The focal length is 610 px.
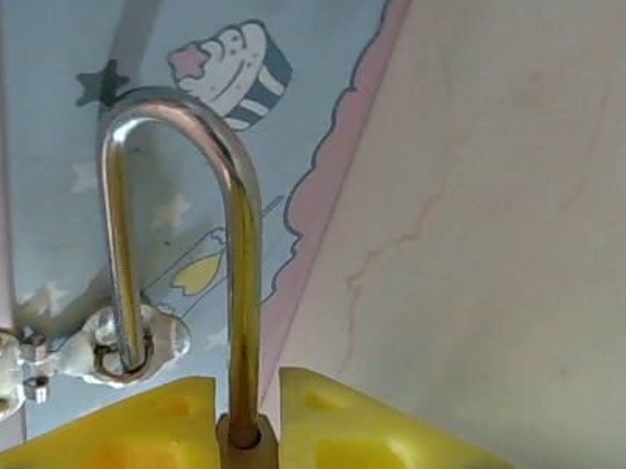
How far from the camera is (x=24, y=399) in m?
0.105

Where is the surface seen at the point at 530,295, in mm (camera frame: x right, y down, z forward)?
(29, 8, 87)

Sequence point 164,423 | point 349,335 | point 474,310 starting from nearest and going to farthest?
point 164,423 < point 474,310 < point 349,335

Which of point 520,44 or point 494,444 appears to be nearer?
point 520,44

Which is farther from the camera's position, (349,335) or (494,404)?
(349,335)

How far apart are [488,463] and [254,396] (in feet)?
0.104

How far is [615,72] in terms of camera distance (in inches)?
2.77

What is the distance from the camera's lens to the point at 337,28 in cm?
8.7

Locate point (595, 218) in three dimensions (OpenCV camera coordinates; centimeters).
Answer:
(3.3, -0.2, 7.7)

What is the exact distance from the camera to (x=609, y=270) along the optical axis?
77mm

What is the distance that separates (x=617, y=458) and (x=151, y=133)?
7.2 cm

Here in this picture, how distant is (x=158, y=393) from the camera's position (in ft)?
0.269

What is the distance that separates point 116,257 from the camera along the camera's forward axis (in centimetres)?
9.0

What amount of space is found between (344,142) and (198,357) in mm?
53

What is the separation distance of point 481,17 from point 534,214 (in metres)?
0.027

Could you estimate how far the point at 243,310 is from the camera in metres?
0.081

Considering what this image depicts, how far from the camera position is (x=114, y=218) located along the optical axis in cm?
8.5

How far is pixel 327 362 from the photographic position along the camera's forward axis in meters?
0.133

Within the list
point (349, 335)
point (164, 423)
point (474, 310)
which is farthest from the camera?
point (349, 335)

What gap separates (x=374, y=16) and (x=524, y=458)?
0.068 meters

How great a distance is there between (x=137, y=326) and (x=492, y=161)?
0.060 metres

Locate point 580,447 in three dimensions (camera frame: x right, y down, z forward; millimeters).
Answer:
(34, 28, 87)

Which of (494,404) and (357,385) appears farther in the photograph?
(357,385)
